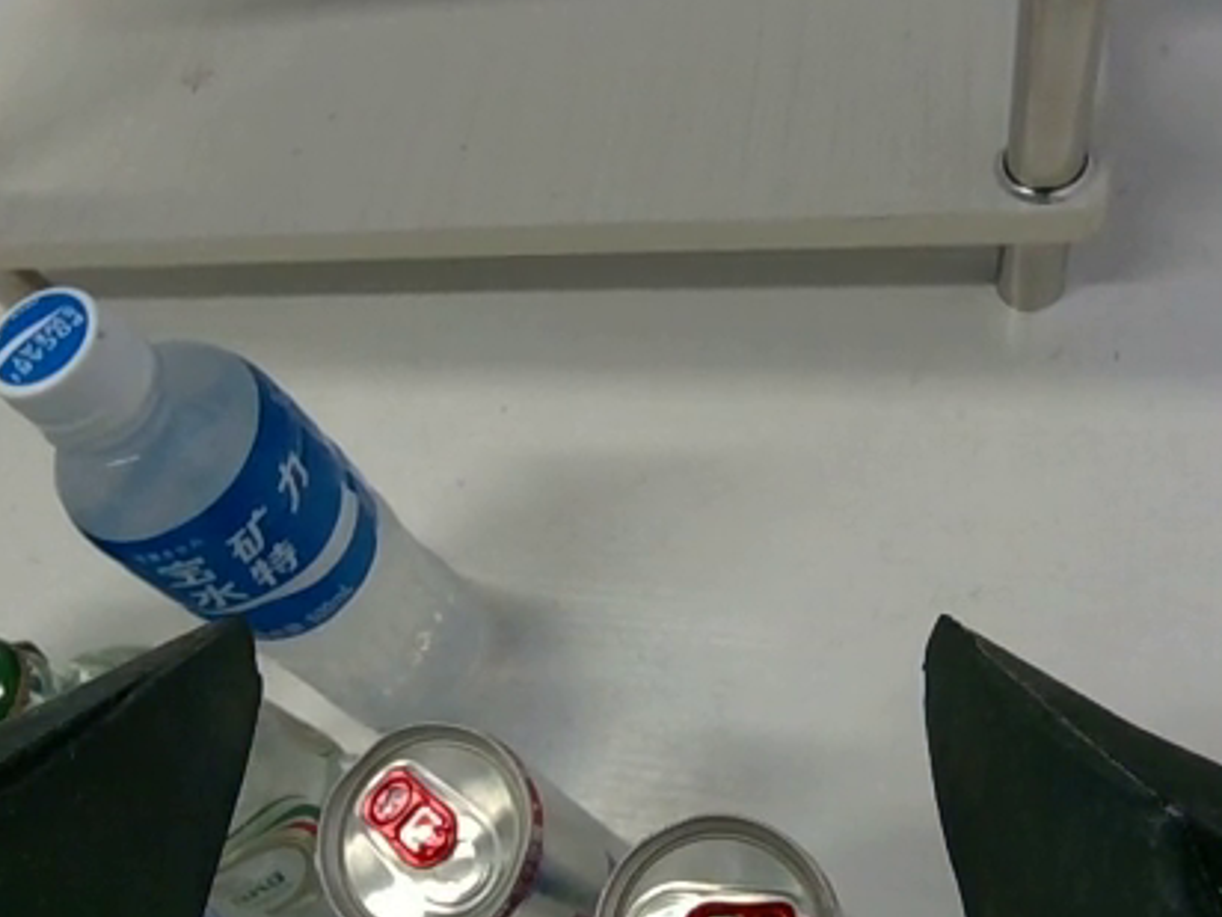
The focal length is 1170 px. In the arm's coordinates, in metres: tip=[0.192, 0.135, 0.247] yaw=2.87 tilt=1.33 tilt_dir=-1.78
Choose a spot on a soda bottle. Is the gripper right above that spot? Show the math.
Soda bottle: at (197, 473)
Where the gripper would land: (736, 826)
Error right in the picture: about -0.122 m
Error up in the picture: about 0.081 m
Picture right, in the arm's axes = (cos(yaw), sin(yaw)) = (cos(2.87), sin(2.87)) = (-0.963, 0.268)
Picture up, in the arm's axes = (-sin(yaw), cos(yaw)) = (-0.268, -0.963)
Move = error right * picture right + error up * picture up = -0.122 * (-0.963, 0.268) + 0.081 * (-0.268, -0.963) = (0.096, -0.111) m
Goal = tip + move = (0.192, 0.135) + (0.096, -0.111) = (0.288, 0.024) m
Distance to move = sqrt(0.096^2 + (-0.111)^2) = 0.147 m
Lined up (within 0.02 m)? 0.147 >= 0.02, so no
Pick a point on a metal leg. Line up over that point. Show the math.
Metal leg: at (1048, 137)
Where the gripper would land: (736, 826)
Error right in the picture: about 0.098 m
Error up in the picture: about 0.215 m
Picture right, in the arm's axes = (cos(yaw), sin(yaw)) = (cos(2.87), sin(2.87)) = (-0.963, 0.268)
Picture up, in the arm's axes = (-sin(yaw), cos(yaw)) = (-0.268, -0.963)
Move = error right * picture right + error up * picture up = 0.098 * (-0.963, 0.268) + 0.215 * (-0.268, -0.963) = (-0.152, -0.181) m
Goal = tip + move = (0.192, 0.135) + (-0.152, -0.181) = (0.040, -0.046) m
Distance to move = sqrt((-0.152)^2 + (-0.181)^2) = 0.236 m
Lined up already (within 0.02 m)? 0.236 >= 0.02, so no
